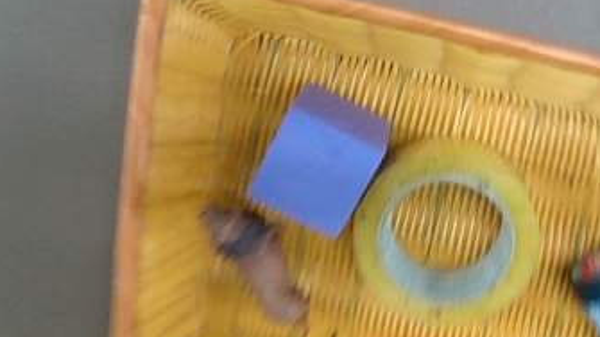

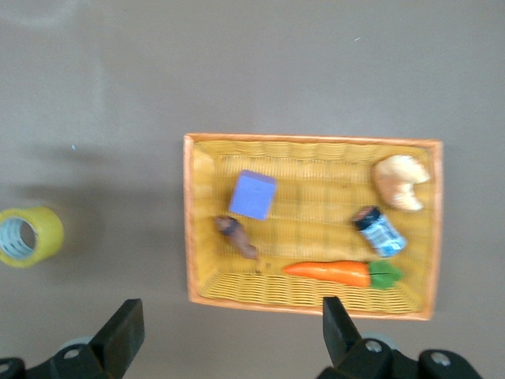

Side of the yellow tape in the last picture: left.
